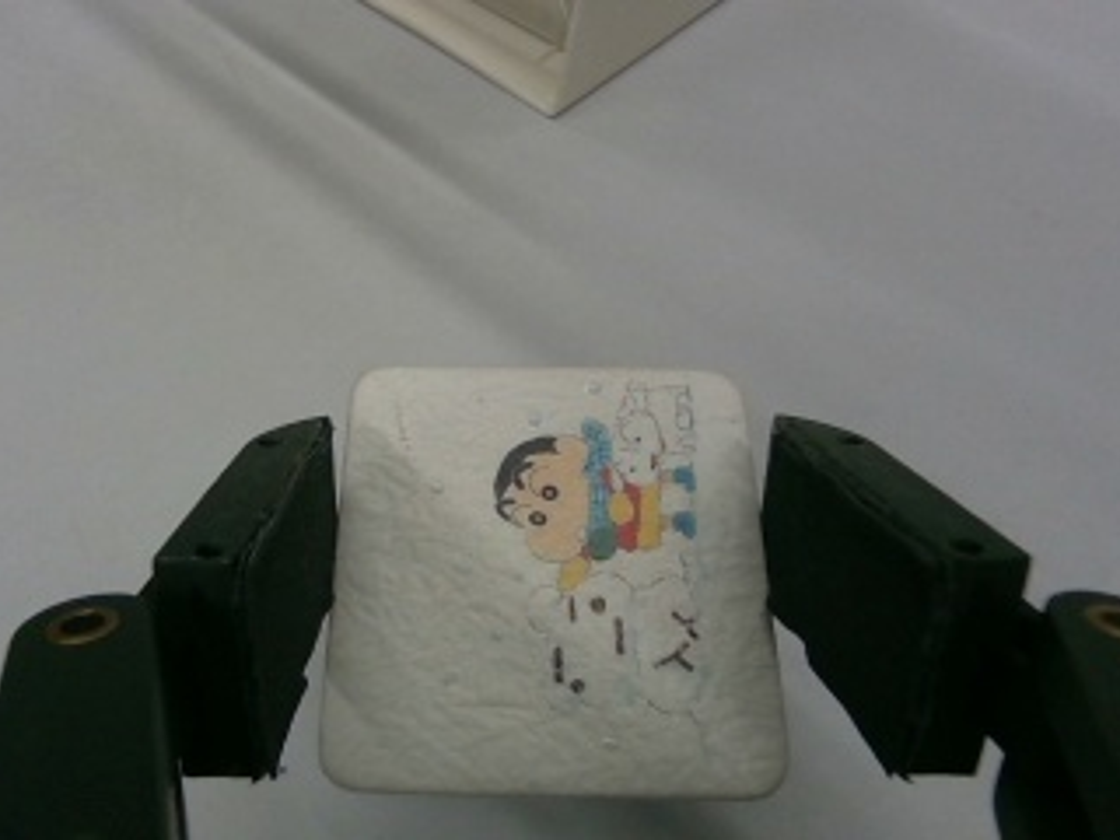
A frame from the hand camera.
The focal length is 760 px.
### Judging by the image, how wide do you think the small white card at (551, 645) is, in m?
0.048 meters

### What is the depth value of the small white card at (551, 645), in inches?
3.2 inches

